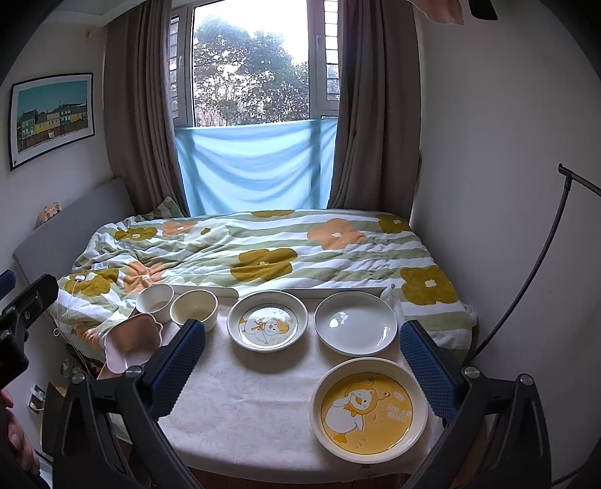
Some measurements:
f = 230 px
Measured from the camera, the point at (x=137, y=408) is 1.9 inches away.
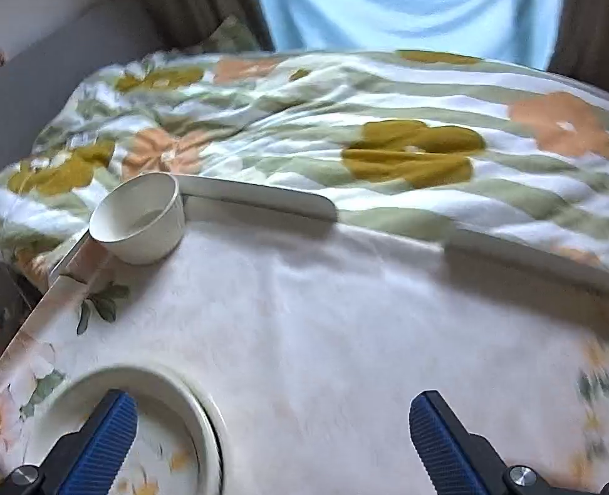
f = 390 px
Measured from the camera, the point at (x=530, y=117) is 30.4 inches away.
